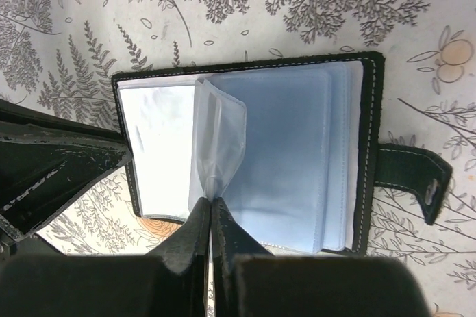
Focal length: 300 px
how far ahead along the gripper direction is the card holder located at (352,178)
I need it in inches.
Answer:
0.2 inches
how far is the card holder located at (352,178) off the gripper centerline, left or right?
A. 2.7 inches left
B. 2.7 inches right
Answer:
B
